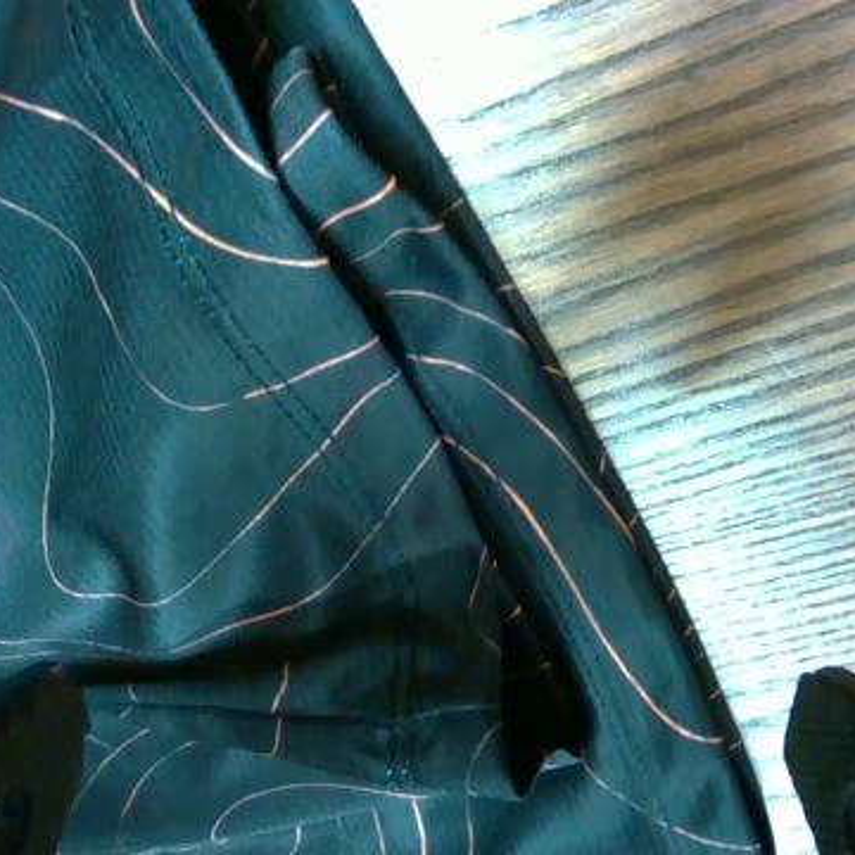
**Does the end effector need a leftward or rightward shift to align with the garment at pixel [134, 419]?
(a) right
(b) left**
b

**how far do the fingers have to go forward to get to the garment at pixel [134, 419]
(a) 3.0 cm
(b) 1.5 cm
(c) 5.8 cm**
c

